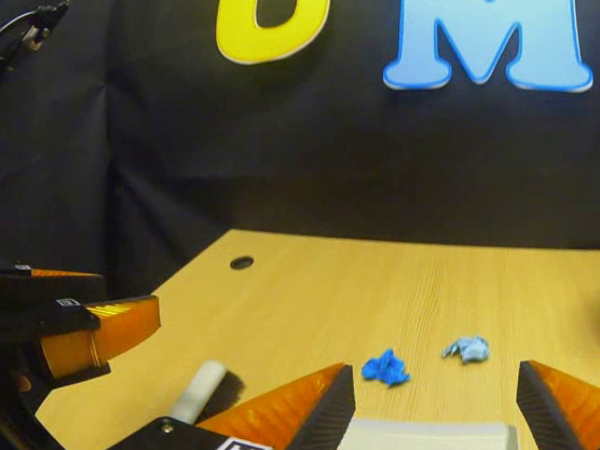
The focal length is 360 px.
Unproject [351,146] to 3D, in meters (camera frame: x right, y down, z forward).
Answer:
(0.073, -0.136, 0.527)

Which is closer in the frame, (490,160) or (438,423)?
(438,423)

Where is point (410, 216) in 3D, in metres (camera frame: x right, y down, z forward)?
(0.175, -0.017, 0.546)

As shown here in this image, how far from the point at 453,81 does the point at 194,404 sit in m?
0.51

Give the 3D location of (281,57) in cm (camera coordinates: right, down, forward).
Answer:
(-5.0, -28.8, 49.8)

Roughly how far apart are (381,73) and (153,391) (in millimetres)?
545

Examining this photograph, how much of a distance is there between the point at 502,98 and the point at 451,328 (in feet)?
1.13

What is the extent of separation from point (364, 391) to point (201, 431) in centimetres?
27.5

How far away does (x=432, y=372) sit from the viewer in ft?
1.04

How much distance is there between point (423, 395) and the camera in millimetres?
290

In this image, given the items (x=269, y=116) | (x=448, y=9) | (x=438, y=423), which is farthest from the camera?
(x=269, y=116)

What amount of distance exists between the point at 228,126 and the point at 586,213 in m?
0.61

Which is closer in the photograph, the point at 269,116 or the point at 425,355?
the point at 425,355

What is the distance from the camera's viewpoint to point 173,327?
18.78 inches

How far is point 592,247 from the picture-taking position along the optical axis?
1.392 ft

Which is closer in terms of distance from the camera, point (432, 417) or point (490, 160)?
point (432, 417)

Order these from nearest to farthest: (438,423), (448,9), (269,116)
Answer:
1. (438,423)
2. (448,9)
3. (269,116)

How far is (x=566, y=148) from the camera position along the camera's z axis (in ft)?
1.23

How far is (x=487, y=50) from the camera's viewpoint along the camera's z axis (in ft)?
1.19

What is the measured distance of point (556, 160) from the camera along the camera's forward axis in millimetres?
390

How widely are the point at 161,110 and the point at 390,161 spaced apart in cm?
47.5

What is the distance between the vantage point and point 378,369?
0.33 metres

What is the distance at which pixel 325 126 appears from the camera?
0.53 metres
